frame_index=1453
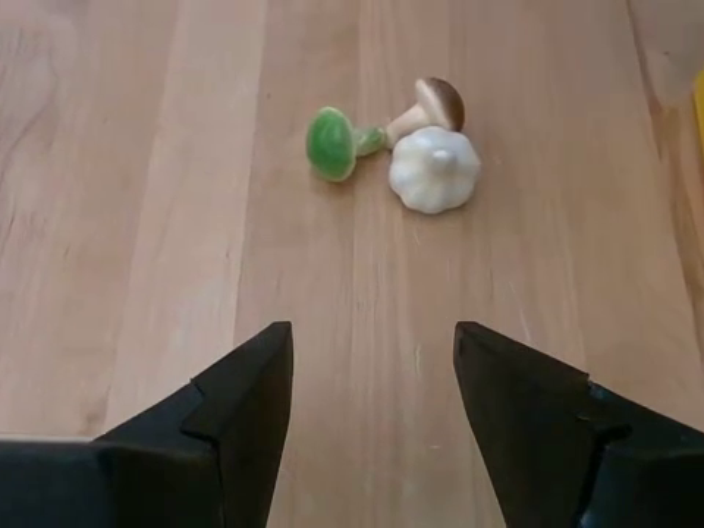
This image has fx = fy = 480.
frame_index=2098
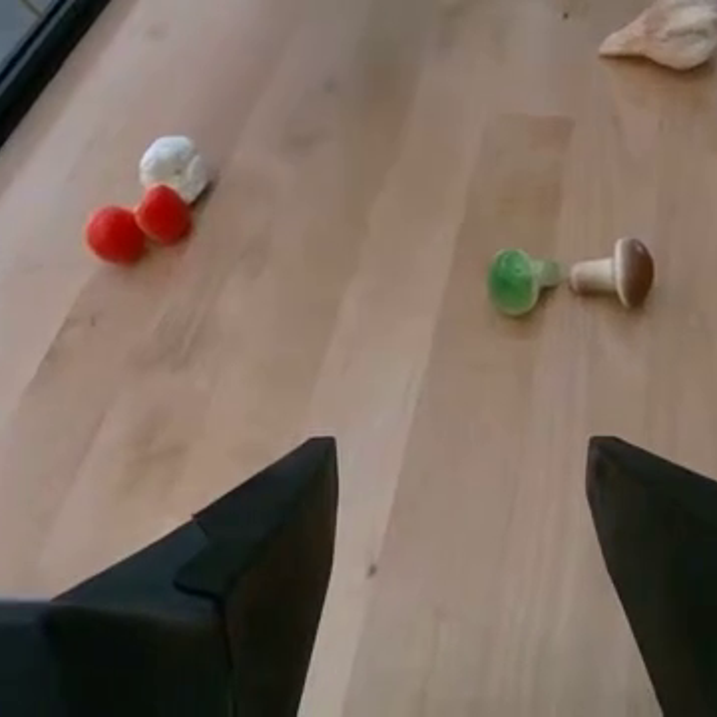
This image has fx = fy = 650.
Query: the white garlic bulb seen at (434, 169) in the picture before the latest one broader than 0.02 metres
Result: yes
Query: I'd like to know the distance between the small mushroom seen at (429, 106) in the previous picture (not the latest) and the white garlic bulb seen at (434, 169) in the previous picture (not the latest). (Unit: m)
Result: The distance of the small mushroom seen at (429, 106) in the previous picture (not the latest) from the white garlic bulb seen at (434, 169) in the previous picture (not the latest) is about 0.032 metres.
